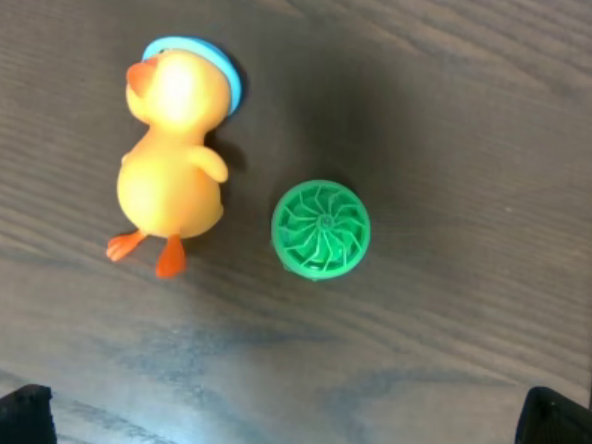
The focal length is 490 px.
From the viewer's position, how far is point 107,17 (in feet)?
0.950

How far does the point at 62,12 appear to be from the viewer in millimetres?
287

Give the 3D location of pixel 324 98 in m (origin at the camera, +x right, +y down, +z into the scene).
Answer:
(0.017, -0.074, 0.296)

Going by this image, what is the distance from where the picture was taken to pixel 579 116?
315mm

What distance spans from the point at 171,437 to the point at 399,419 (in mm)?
122

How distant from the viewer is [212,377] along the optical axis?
0.838 feet

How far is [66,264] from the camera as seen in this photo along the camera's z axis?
0.846 feet

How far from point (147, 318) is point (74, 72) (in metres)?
0.149

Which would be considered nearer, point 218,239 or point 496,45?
point 218,239

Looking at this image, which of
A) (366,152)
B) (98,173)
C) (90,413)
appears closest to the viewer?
(90,413)

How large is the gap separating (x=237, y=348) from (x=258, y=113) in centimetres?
13.6

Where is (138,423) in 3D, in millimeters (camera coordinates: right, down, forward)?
(-82, 105, 246)

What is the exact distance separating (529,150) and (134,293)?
25.0cm

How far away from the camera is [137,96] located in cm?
24.3

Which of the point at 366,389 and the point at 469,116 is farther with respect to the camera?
the point at 469,116

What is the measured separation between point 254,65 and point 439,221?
0.144 metres

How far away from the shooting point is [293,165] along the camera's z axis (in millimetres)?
285

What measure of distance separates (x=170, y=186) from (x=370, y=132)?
0.129 m

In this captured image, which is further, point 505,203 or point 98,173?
point 505,203

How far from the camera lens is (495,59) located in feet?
1.035

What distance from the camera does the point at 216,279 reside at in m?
0.266

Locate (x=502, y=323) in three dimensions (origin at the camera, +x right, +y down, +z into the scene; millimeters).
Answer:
(119, 58, 281)

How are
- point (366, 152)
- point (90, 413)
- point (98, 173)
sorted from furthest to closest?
point (366, 152)
point (98, 173)
point (90, 413)
